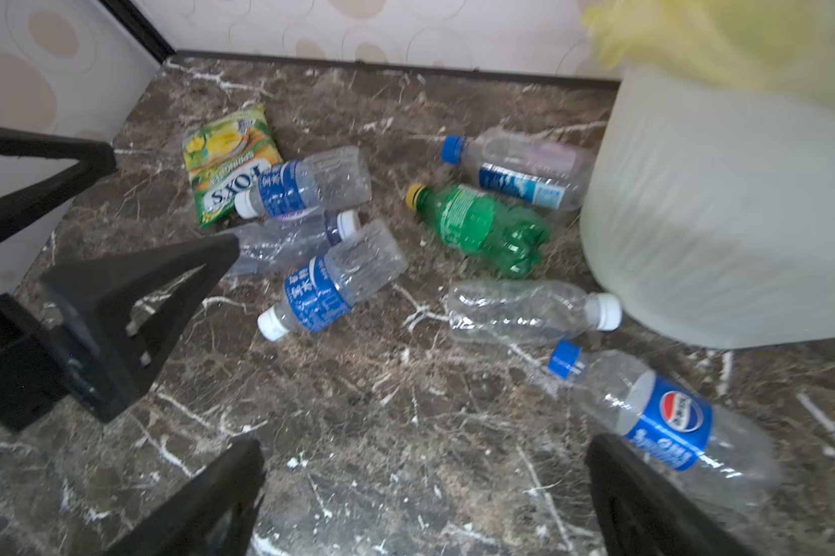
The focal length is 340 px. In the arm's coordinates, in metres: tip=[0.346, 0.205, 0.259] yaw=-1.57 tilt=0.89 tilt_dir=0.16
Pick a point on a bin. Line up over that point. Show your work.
Bin: at (753, 213)
Going straight down, the gripper lands at: (473, 427)
Error right in the picture ≈ 0.144 m
Error up in the picture ≈ 0.089 m
Picture right, in the arm's axes = (cos(yaw), sin(yaw)) = (cos(-1.57), sin(-1.57)) = (0.001, -1.000)
Picture up, in the arm's axes = (-sin(yaw), cos(yaw)) = (1.000, 0.001)
Move = error right × picture right + error up × picture up = 0.144 × (0.001, -1.000) + 0.089 × (1.000, 0.001) = (0.089, -0.144) m
Target = tip + move = (0.346, 0.205) + (0.089, -0.144) = (0.435, 0.061) m
Distance to move = √(0.089² + (-0.144)²) = 0.169 m
Lined up before moving (within 0.02 m)? 0.169 ≥ 0.02, so no
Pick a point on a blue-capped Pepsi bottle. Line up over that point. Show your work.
Blue-capped Pepsi bottle: at (668, 416)
Going straight down, the gripper lands at: (473, 427)
Error right in the picture ≈ 0.146 m
Error up in the picture ≈ 0.008 m
Picture right, in the arm's axes = (cos(yaw), sin(yaw)) = (cos(-1.57), sin(-1.57)) = (0.001, -1.000)
Picture up, in the arm's axes = (-sin(yaw), cos(yaw)) = (1.000, 0.001)
Move = error right × picture right + error up × picture up = 0.146 × (0.001, -1.000) + 0.008 × (1.000, 0.001) = (0.008, -0.146) m
Target = tip + move = (0.346, 0.205) + (0.008, -0.146) = (0.354, 0.059) m
Distance to move = √(0.008² + (-0.146)²) = 0.146 m
Lined up before moving (within 0.02 m)? 0.146 ≥ 0.02, so no
